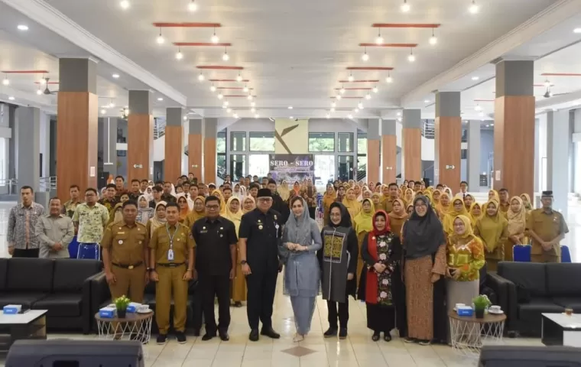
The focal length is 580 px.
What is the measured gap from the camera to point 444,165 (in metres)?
17.4

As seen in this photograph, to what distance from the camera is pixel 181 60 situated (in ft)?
48.1

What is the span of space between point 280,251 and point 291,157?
1101 inches

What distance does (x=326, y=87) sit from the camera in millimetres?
19703

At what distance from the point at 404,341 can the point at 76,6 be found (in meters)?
7.39

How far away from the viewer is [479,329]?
5.77 metres

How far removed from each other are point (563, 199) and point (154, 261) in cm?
2104

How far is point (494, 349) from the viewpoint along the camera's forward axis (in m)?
2.29

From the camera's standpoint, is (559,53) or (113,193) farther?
(559,53)

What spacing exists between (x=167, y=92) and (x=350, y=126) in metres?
20.3

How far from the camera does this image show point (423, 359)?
559cm

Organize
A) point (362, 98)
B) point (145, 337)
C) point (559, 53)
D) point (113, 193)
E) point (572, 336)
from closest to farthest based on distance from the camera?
point (572, 336)
point (145, 337)
point (113, 193)
point (559, 53)
point (362, 98)

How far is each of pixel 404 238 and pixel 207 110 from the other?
74.8ft

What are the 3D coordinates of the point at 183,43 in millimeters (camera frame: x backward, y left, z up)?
(-12516, 2312, 3003)

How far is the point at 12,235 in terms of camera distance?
7.70 m

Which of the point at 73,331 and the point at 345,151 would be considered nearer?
the point at 73,331

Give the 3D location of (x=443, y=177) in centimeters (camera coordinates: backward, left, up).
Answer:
(-1742, -459, 19)

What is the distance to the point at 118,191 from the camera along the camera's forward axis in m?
11.0

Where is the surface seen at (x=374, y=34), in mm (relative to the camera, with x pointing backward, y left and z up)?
(-11461, -1665, 2946)

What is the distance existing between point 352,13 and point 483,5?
2.13 meters

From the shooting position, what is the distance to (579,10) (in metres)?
8.48

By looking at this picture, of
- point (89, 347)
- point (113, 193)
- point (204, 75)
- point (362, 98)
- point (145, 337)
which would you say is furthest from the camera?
point (362, 98)
